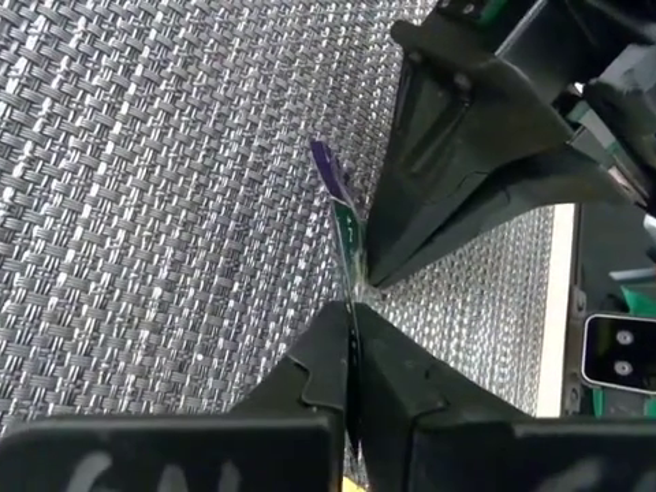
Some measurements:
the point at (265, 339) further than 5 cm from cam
yes
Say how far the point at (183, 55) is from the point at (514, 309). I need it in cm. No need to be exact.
roughly 20 cm
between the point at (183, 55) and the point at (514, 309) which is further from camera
the point at (514, 309)
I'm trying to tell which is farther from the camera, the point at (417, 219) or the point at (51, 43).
the point at (417, 219)
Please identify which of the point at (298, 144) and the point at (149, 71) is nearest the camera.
the point at (149, 71)
